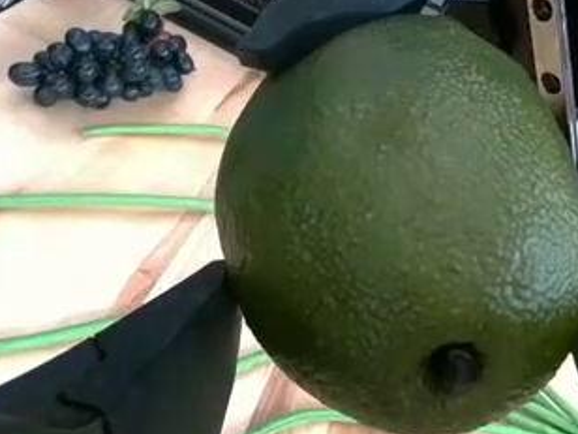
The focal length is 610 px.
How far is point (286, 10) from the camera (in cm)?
10.4
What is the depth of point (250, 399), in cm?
34.8
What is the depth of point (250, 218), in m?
0.086
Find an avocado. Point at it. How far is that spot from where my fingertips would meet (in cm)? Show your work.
Where the fingertips would meet: pixel (412, 279), depth ~ 10.9 cm
Avocado: pixel (406, 217), depth ~ 7.6 cm
Ahead = object depth - fingertip depth = 7.6 - 10.9 = -3.3 cm
Right of the fingertips ~ -0.4 cm
Down from the fingertips ~ -1.3 cm
Straight-line distance = sqrt(ahead**2 + right**2 + down**2) = sqrt((-3.3)**2 + (-0.4)**2 + (-1.3)**2) = 3.6 cm
